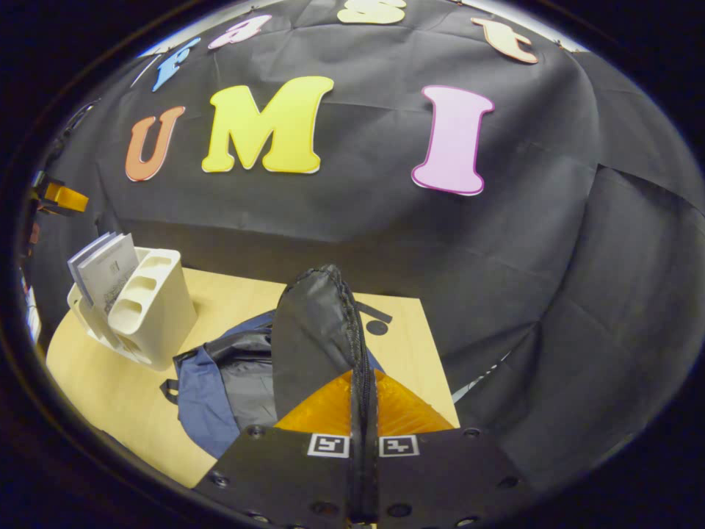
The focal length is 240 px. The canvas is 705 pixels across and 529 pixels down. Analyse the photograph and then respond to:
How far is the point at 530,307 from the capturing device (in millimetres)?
616

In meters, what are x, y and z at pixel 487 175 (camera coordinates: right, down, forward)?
(0.313, -0.246, 0.474)

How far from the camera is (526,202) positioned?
1.582 ft

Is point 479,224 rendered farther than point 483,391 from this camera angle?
No

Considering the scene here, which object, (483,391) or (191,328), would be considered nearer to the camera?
(191,328)

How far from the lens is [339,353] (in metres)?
0.15

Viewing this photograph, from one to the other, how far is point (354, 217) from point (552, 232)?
0.55 meters

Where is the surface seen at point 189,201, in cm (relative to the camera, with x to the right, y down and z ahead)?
(-52.3, -24.3, 62.4)

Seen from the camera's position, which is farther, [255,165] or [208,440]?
[255,165]

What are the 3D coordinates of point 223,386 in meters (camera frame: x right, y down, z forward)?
(-0.226, 0.230, 0.321)

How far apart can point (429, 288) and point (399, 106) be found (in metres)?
0.55

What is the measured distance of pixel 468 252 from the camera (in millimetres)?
582

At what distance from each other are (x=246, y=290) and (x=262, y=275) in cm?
7.5

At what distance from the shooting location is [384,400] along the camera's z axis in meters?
0.10

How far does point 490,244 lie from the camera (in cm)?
55.8

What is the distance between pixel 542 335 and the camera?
0.56m

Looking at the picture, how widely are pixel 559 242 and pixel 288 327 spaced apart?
728 millimetres

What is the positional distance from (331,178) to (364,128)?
0.515 feet

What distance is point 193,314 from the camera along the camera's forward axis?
49.7 centimetres

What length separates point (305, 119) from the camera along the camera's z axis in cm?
47.9

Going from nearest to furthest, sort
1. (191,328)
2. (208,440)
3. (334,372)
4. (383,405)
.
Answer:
1. (383,405)
2. (334,372)
3. (208,440)
4. (191,328)

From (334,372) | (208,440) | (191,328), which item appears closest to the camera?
(334,372)

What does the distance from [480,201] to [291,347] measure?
1.802ft
